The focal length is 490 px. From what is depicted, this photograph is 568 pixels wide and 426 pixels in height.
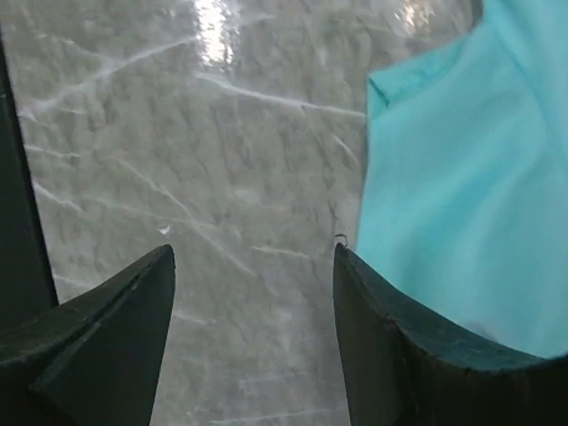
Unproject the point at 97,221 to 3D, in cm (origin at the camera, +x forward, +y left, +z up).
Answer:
(26.7, 10.3, -0.4)

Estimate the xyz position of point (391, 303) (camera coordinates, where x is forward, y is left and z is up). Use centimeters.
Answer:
(10.0, -2.2, -1.8)

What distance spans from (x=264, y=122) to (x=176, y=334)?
12.7cm

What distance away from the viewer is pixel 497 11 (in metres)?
0.22

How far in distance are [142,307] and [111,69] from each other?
6.98 inches

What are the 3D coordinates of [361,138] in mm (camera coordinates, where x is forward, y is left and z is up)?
(238, -38, 36)

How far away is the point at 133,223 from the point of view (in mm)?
264

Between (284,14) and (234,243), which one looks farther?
(234,243)

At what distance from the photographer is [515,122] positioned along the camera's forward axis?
225mm

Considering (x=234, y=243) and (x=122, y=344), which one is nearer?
(x=122, y=344)

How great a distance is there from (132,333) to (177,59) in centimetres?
17.4

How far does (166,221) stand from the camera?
0.856 feet

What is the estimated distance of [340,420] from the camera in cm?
26.8

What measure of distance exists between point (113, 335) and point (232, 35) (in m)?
0.18

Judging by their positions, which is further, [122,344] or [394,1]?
[394,1]

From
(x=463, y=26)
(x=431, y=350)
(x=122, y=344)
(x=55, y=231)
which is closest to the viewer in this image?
(x=431, y=350)

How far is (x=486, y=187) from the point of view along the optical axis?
23.2 cm

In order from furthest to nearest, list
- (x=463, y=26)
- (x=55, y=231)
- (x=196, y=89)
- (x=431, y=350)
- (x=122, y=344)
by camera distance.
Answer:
(x=55, y=231) > (x=196, y=89) > (x=463, y=26) > (x=122, y=344) > (x=431, y=350)

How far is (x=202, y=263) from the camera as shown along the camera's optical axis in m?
0.26

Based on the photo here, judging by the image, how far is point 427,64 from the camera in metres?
0.23

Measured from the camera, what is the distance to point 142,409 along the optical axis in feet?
0.38

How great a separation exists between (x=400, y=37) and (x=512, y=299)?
137 millimetres

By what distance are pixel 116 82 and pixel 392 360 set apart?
22.2 centimetres
